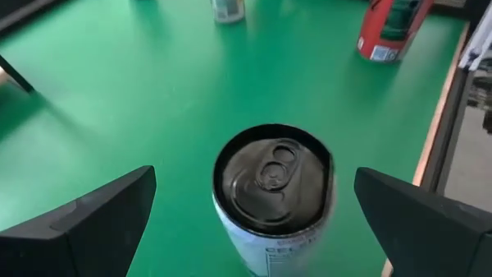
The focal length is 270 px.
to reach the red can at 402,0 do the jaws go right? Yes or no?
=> Yes.
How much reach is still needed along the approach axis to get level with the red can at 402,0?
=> About 21.8cm.
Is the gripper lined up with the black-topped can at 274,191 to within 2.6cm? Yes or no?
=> Yes.
